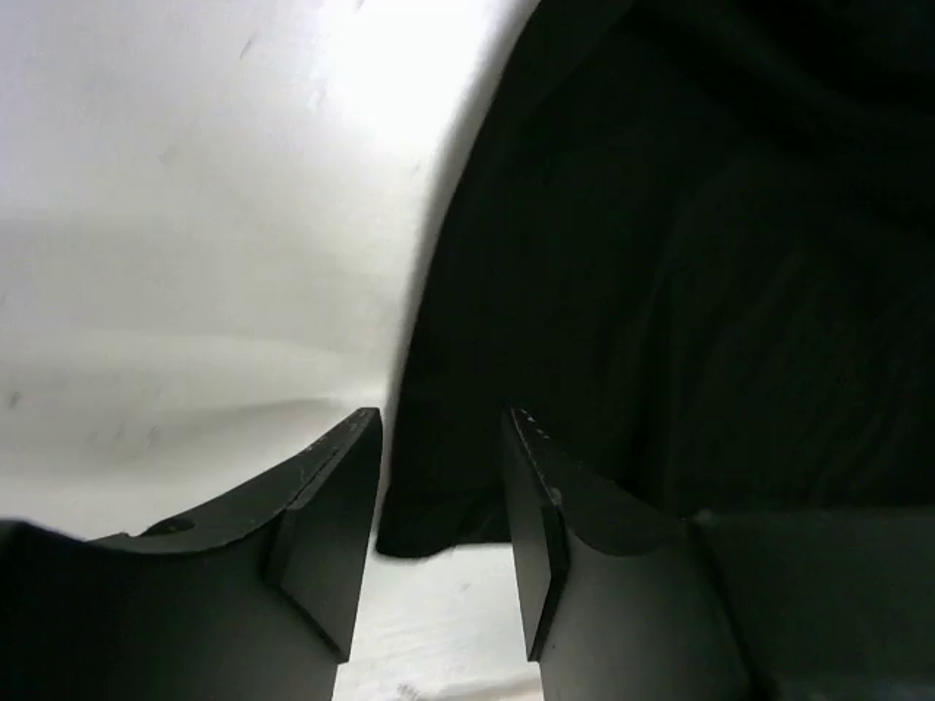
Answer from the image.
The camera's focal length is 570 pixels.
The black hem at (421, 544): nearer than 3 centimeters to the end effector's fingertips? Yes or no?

no

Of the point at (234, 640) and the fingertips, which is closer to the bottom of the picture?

the point at (234, 640)

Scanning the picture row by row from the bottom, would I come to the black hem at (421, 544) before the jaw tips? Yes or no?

yes

